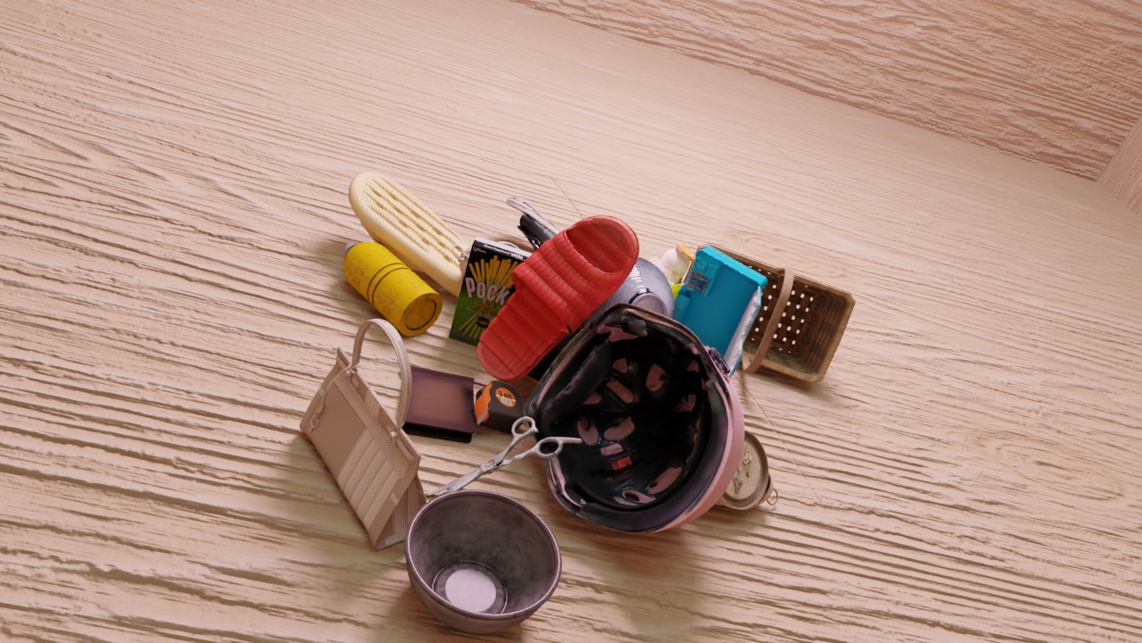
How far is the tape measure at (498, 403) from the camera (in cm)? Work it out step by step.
Edge pixels: (499, 380), (499, 431)
True size ≈ 6.0 cm
Apparent size = 431 − 380 = 51 px
Focal length ≈ 820 px
Distance from the camera = focal length × true size ÷ apparent size = 820 × 6.0 ÷ 51 = 96.5 cm
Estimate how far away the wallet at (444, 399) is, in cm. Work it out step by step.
Edge pixels: (406, 413), (476, 424)
True size ≈ 8.5 cm
Apparent size = √((476 − 406)² + (424 − 413)²) = 71 px
Distance from the camera = focal length × true size ÷ apparent size = 820 × 8.5 ÷ 71 = 98.2 cm
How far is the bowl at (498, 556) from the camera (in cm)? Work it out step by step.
Edge pixels: (405, 561), (561, 561)
True size ≈ 14.4 cm
Apparent size = 561 − 405 = 156 px
Distance from the camera = focal length × true size ÷ apparent size = 820 × 14.4 ÷ 156 = 75.7 cm
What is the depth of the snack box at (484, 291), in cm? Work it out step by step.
Edge pixels: (504, 242), (460, 341)
True size ≈ 14.2 cm
Apparent size = √((504 − 460)² + (341 − 242)²) = 108 px
Distance from the camera = focal length × true size ÷ apparent size = 820 × 14.2 ÷ 108 = 107.8 cm
